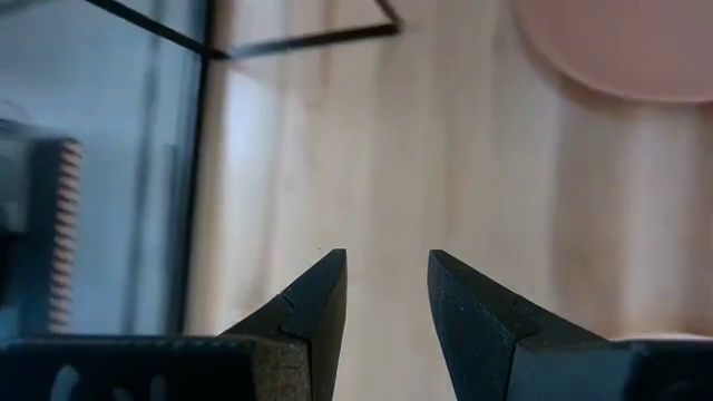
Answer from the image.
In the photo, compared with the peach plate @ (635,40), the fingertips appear lower.
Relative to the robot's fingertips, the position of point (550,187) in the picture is higher.
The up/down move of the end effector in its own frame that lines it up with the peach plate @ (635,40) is 3.0 inches up.
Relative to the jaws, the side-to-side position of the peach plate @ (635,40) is 6.4 inches right.
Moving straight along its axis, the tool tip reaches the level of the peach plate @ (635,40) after 5.9 inches.
